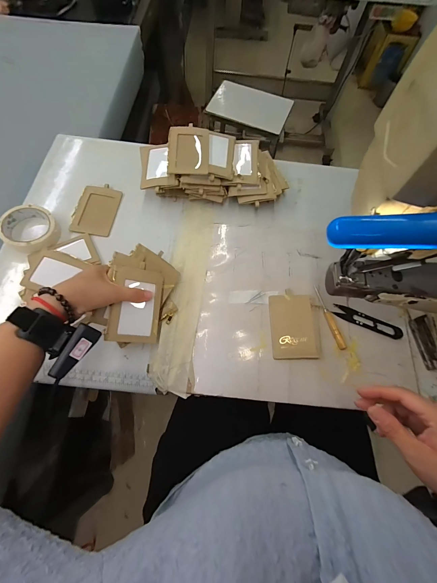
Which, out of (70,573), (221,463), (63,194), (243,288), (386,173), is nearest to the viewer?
(386,173)

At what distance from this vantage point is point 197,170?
48.0cm

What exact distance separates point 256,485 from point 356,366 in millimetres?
269

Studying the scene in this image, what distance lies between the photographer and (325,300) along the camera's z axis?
0.474 meters

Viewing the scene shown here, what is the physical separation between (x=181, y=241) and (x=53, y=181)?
0.297 meters

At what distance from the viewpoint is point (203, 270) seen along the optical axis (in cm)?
49.2

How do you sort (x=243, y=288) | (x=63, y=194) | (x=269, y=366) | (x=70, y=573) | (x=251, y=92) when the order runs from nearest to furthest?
1. (x=70, y=573)
2. (x=269, y=366)
3. (x=243, y=288)
4. (x=63, y=194)
5. (x=251, y=92)

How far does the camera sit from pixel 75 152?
0.572m

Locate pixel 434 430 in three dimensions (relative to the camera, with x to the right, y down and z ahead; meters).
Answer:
(0.221, 0.142, 0.271)

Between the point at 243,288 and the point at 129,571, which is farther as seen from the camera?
the point at 243,288

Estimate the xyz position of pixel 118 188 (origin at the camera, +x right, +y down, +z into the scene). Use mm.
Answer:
(-207, -214, 550)

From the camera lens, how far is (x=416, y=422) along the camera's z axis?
1.009ft

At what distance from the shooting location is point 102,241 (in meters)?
0.497

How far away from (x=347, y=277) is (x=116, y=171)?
506 mm

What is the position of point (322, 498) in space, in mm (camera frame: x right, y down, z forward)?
(99, 198, 253)

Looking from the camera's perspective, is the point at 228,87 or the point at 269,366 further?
the point at 228,87

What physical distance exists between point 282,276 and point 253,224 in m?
0.122

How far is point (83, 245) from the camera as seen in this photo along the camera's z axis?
0.489m

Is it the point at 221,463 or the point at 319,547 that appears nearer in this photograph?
the point at 319,547

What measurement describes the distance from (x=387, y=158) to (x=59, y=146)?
648 millimetres

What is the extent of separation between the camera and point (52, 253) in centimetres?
45.0

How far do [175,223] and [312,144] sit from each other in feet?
4.564

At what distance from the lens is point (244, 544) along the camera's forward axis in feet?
0.697
